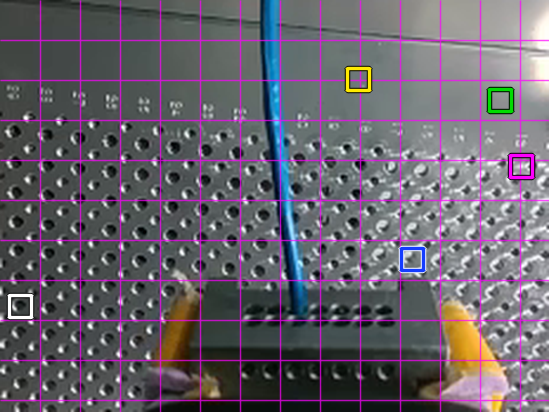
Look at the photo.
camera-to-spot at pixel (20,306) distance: 49.8 centimetres.
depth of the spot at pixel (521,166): 45.2 centimetres.
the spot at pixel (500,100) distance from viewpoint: 44.0 centimetres.
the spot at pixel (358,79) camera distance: 44.0 centimetres.
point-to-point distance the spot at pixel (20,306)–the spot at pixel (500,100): 34.8 centimetres.
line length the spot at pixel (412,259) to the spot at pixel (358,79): 12.6 centimetres.
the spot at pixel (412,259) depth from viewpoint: 47.4 centimetres.
